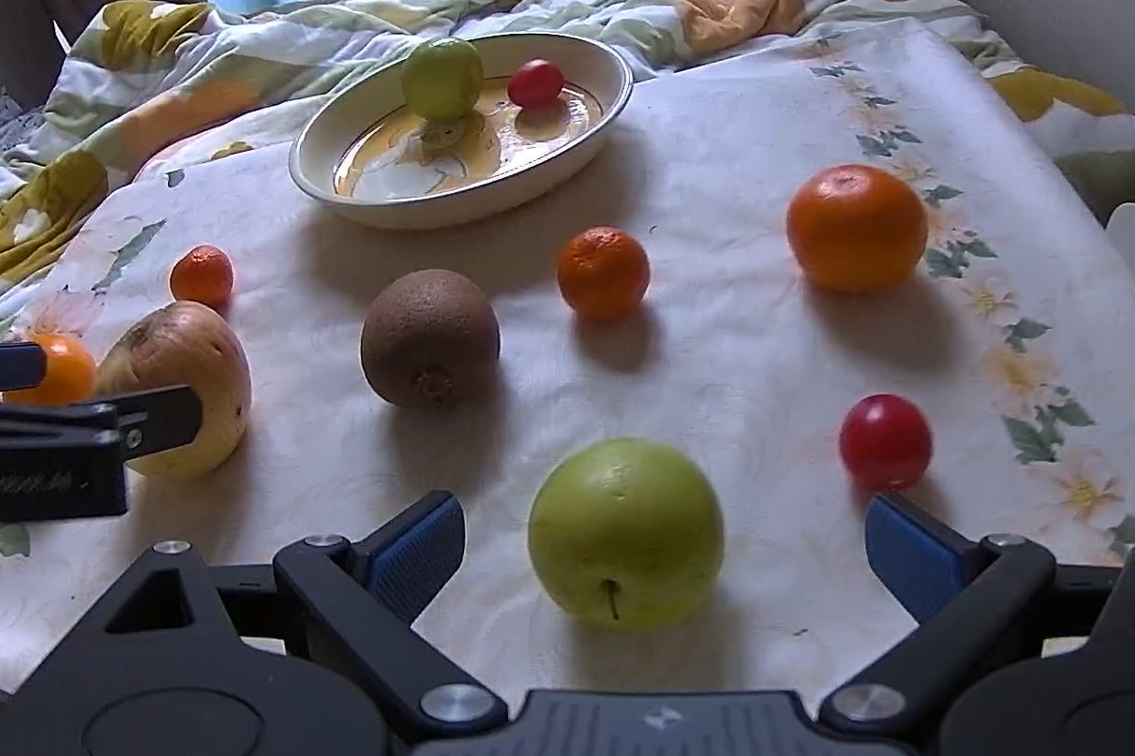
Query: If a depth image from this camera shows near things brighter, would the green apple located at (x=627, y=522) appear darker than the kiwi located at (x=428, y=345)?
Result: no
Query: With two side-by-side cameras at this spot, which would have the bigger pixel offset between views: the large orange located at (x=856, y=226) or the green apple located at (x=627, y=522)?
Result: the green apple
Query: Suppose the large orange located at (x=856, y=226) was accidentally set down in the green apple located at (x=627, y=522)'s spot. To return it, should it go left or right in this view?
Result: right
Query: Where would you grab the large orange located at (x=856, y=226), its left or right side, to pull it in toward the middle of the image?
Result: left
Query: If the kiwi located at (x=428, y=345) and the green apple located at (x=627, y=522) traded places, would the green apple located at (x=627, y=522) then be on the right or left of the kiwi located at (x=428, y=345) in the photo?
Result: left
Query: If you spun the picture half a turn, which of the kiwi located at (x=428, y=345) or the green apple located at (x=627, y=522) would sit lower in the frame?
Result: the kiwi
